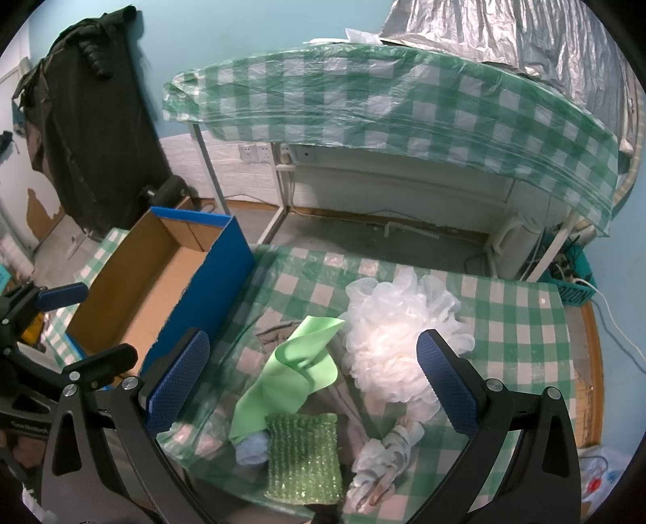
lens-to-pouf at x=396, y=343 distance:
23 cm
3D distance between the light green cloth at x=291, y=375 and the glittery green sponge at x=303, y=460:
9 cm
farther from viewpoint the light green cloth at x=291, y=375 vs the spot at x=317, y=61:
the spot at x=317, y=61
the pouf at x=396, y=343 distance from the spot at x=317, y=61:
40 cm
depth at the box at x=170, y=282:
43 cm
